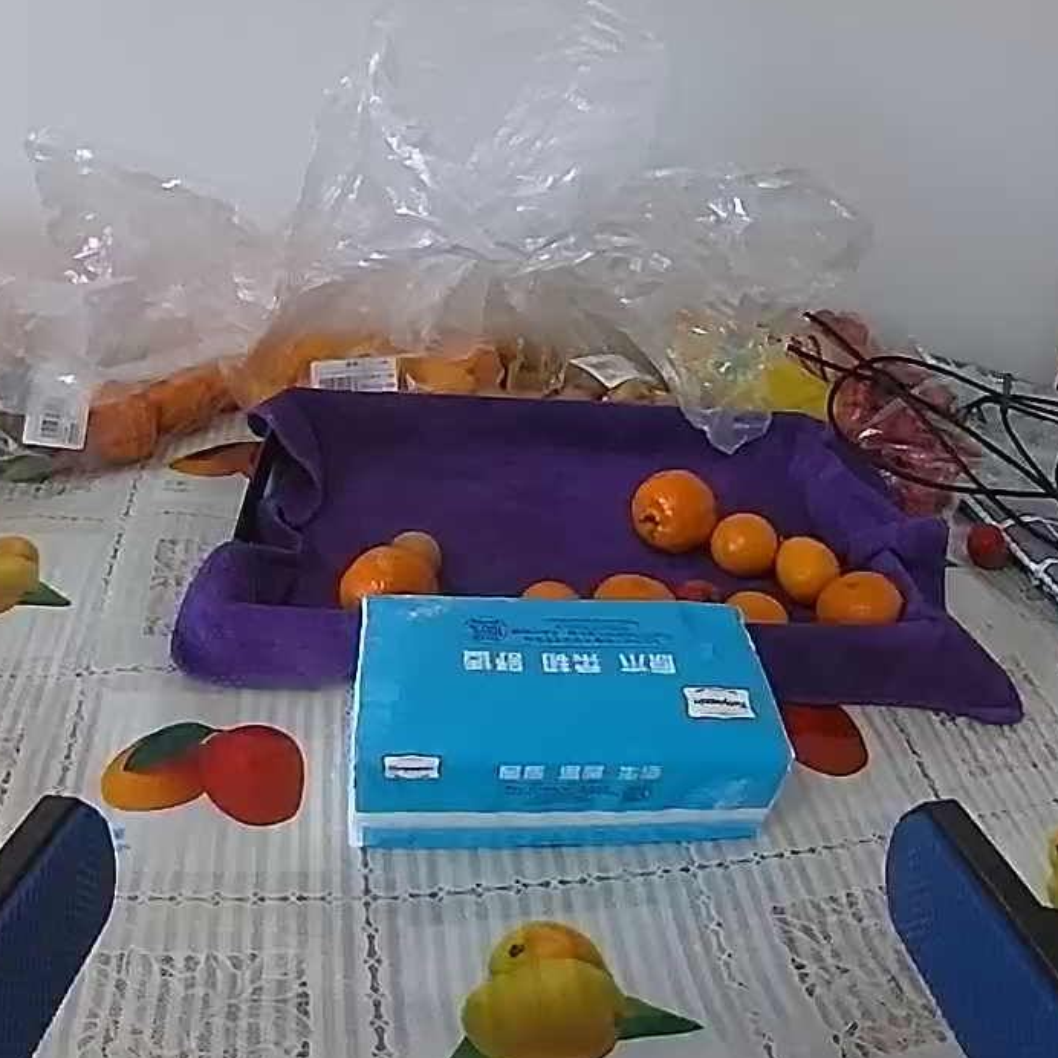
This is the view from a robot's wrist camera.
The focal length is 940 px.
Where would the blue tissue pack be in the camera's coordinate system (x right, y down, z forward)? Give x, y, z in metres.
(0.001, 0.062, 0.315)

